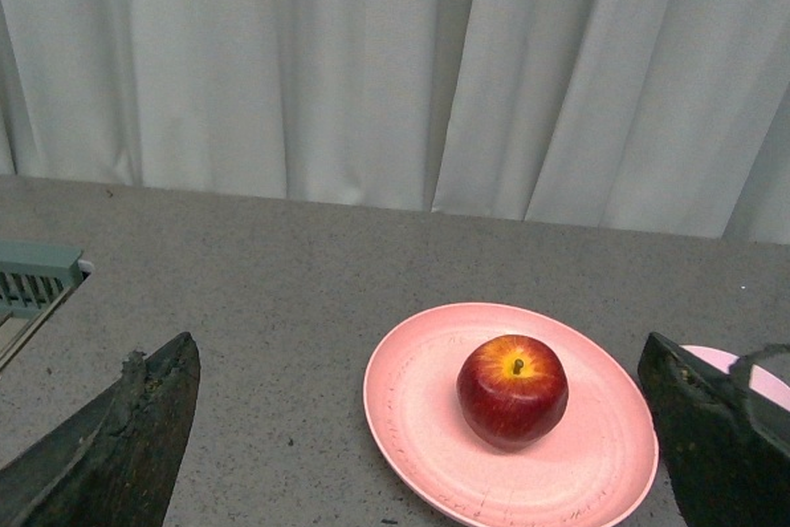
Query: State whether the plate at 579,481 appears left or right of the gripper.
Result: Right
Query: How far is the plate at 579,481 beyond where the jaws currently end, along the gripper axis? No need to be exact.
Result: Approx. 17 cm
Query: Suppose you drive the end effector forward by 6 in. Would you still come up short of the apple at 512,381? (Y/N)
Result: Y
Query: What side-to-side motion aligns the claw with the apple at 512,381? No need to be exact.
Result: 10 cm right
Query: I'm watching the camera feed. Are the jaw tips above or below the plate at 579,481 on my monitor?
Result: Above
